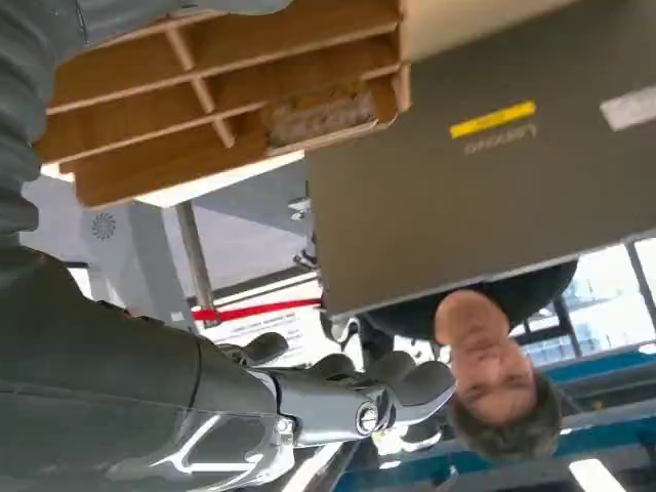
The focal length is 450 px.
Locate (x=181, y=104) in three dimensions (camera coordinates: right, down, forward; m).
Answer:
(-0.076, -0.074, 0.233)

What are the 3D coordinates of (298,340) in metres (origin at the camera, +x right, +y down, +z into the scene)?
(-0.437, 1.432, 6.701)

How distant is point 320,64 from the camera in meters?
0.228

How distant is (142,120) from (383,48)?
0.130 m

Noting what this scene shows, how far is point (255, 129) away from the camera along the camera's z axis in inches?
10.01

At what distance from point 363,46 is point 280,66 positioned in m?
0.044

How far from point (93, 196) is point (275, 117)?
12.3 cm

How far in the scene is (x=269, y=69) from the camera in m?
0.232

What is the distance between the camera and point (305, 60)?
23.0cm

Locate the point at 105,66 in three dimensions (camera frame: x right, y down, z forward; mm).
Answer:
(-102, -83, 205)

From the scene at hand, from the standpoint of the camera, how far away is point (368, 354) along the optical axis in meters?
1.996

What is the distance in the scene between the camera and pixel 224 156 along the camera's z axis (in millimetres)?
257

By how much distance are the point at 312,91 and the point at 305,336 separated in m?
6.571

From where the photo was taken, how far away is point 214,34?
0.210 m

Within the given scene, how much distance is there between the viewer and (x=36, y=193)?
2.229m

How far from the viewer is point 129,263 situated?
56.38 inches
